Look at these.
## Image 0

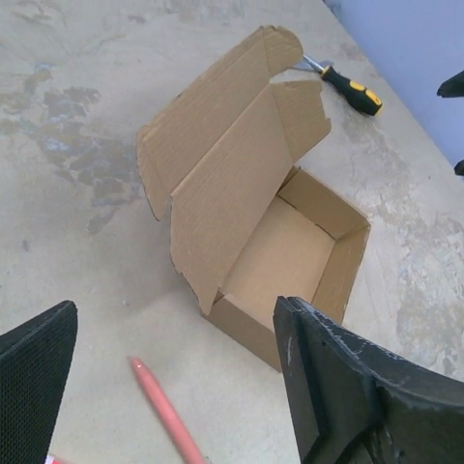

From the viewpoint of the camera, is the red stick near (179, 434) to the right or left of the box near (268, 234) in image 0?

left

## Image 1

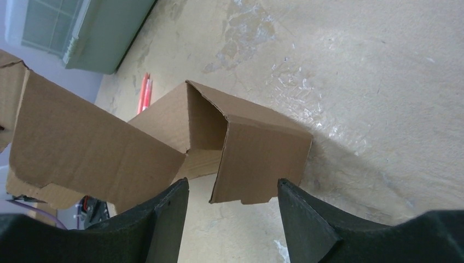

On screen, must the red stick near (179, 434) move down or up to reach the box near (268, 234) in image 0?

up

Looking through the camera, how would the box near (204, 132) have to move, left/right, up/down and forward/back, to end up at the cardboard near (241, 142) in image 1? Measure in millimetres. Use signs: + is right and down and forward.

[24, 5, -25]

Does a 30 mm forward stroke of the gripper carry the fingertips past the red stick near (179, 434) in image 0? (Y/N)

Y

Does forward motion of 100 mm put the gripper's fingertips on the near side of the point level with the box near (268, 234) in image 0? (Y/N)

Y

